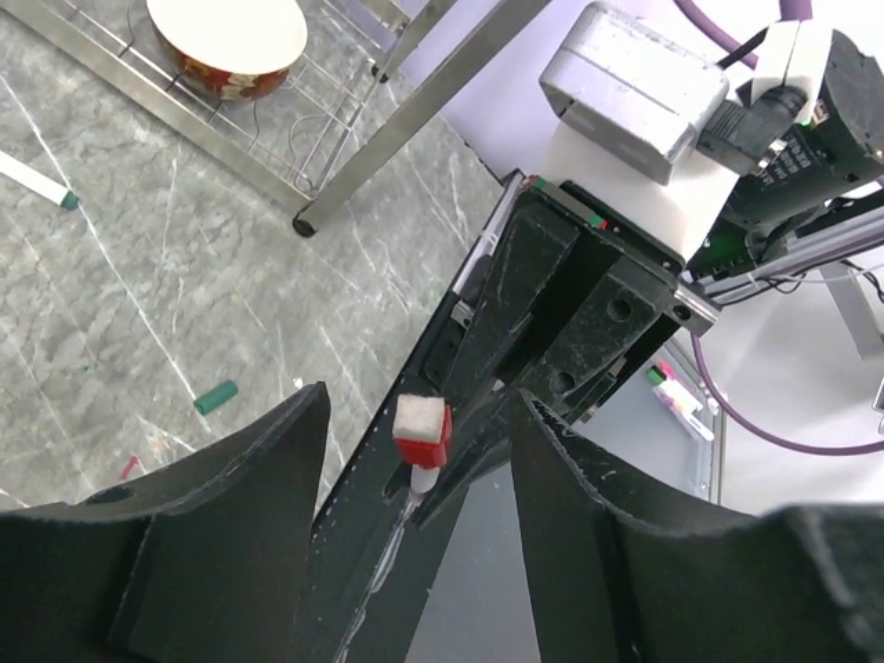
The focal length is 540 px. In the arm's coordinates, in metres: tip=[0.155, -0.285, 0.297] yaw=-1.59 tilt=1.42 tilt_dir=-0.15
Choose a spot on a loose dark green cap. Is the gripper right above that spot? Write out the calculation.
Loose dark green cap: pixel (214, 398)
Spot straight below the gripper: (152, 520)
Offset right in the image ~ 0.019 m
Offset up in the image ~ 0.086 m
Image right, in the arm's axes = (cos(yaw), sin(yaw)) = (cos(-1.59), sin(-1.59)) = (-0.019, -1.000)
Image up, in the arm's axes = (-sin(yaw), cos(yaw)) = (1.000, -0.019)
Move = offset right * image right + offset up * image up = 0.019 * (-0.019, -1.000) + 0.086 * (1.000, -0.019) = (0.086, -0.021) m
Goal = tip + move = (0.155, -0.285) + (0.086, -0.021) = (0.241, -0.306) m
Length of the move = sqrt(0.086**2 + (-0.021)**2) = 0.089 m
Lined up (within 0.02 m)? 0.089 >= 0.02, so no
